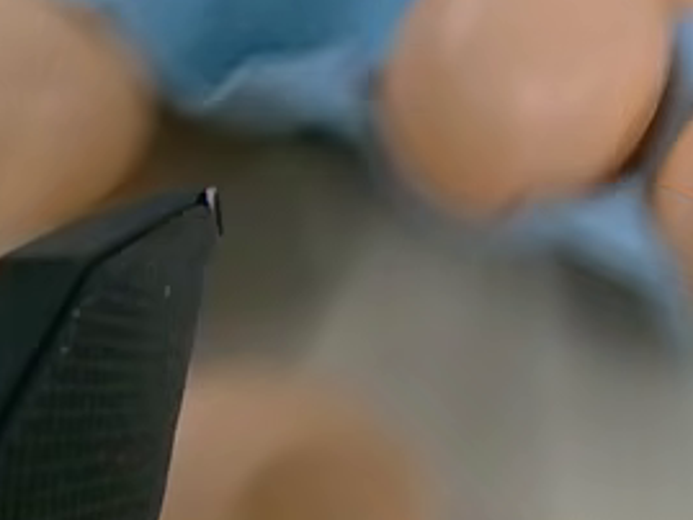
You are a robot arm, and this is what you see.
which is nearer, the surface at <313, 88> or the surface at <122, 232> surface at <122, 232>
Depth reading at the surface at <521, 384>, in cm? 15.8
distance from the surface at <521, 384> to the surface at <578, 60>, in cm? 5.1
